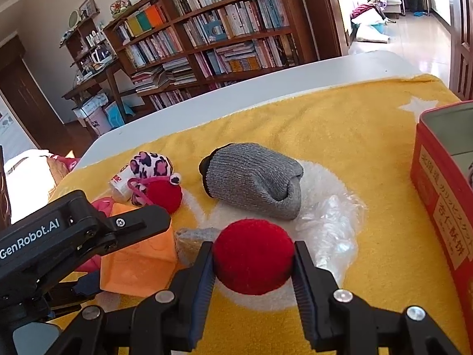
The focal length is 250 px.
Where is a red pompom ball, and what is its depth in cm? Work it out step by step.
Position in the image: (253, 251)
Edges: (213, 257), (293, 257)
Apparent size = 293 − 213 = 80 px
True size ≈ 3.5 cm
Depth = focal length × true size ÷ apparent size = 250 × 3.5 ÷ 80 = 10.9 cm
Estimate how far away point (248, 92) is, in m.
0.449
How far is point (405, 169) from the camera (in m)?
0.201
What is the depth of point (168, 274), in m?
0.178
